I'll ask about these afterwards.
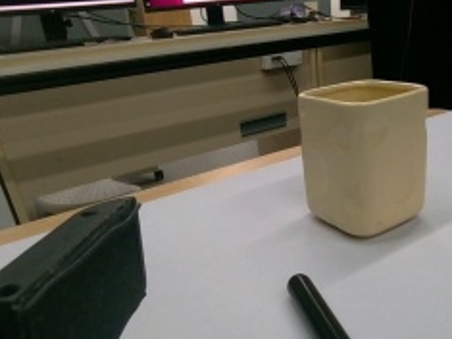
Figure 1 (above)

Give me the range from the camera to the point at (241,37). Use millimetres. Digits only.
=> 1539
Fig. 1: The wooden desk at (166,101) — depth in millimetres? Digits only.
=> 1536
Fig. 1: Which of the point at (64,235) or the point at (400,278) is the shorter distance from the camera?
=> point at (64,235)
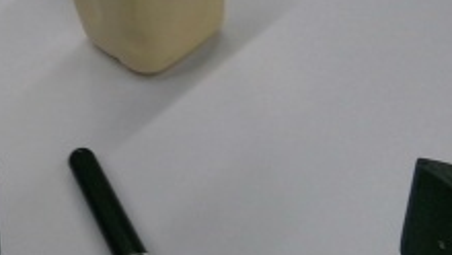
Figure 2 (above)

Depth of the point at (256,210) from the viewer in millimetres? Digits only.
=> 239
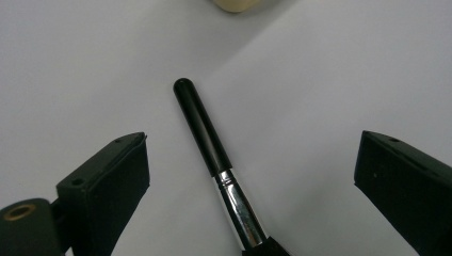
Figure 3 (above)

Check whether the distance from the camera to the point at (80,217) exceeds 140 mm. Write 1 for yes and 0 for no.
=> 0
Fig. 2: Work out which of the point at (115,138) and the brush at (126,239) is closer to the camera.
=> brush at (126,239)
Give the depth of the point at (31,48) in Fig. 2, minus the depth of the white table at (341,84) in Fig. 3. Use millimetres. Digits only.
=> 143
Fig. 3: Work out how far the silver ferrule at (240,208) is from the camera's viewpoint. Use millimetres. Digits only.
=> 151
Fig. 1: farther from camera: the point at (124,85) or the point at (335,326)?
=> point at (124,85)
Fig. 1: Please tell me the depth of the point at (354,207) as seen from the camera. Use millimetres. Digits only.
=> 306
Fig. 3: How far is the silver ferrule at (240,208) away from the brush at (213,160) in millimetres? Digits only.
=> 37
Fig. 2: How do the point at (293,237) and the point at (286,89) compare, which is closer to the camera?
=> point at (293,237)
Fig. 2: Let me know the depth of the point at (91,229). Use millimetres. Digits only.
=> 232
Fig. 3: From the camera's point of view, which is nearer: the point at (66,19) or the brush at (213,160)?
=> brush at (213,160)
